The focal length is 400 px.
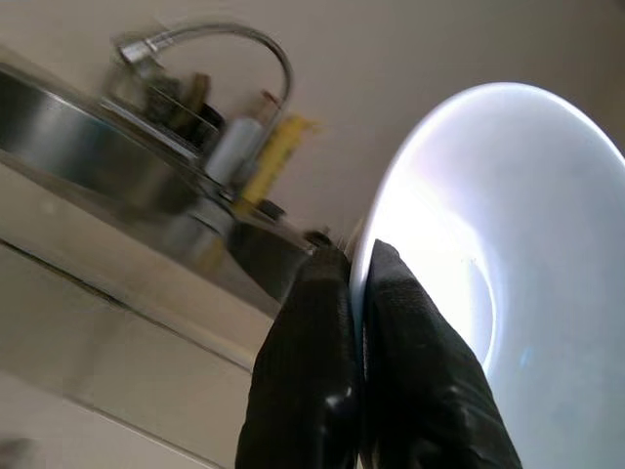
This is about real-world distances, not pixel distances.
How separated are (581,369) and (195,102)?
649 millimetres

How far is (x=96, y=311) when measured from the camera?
22.2 centimetres

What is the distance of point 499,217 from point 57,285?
225 millimetres

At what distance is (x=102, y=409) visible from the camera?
0.773 feet

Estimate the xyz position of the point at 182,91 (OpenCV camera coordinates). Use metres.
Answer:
(-0.230, -0.241, 0.688)

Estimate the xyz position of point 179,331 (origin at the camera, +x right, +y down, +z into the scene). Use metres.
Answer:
(-0.079, 0.060, 0.230)

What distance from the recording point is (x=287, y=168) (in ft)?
2.520

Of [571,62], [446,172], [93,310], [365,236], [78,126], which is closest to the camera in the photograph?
[365,236]

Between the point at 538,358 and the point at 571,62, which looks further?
the point at 571,62

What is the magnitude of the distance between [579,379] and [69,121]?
0.701 m

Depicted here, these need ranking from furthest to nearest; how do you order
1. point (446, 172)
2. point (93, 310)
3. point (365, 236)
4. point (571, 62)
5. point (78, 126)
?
point (571, 62) > point (78, 126) > point (93, 310) > point (446, 172) > point (365, 236)

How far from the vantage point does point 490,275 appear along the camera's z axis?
156 millimetres

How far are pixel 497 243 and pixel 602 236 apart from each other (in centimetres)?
3.4

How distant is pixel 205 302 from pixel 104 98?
557 millimetres

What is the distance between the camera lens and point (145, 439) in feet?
0.797

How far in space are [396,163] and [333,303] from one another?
0.110 feet

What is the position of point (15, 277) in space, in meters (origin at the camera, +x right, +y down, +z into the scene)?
(-0.162, 0.026, 0.213)

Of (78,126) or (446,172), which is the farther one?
(78,126)

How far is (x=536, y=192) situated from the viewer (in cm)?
14.0

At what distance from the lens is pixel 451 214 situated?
0.478 ft

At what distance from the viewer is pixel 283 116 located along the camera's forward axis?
756 mm

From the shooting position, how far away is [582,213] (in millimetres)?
138

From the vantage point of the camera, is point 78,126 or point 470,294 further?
point 78,126
